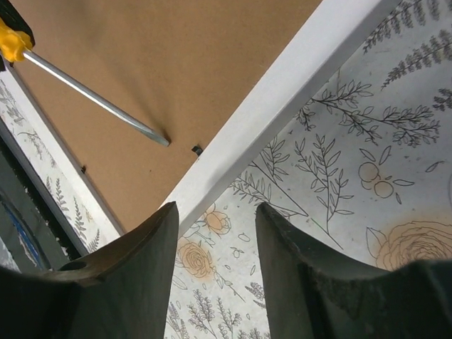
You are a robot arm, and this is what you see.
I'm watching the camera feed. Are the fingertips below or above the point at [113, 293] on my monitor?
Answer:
Above.
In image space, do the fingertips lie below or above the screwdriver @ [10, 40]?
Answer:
Below.
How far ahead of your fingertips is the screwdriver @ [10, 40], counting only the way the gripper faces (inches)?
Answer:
About 2.9 in.
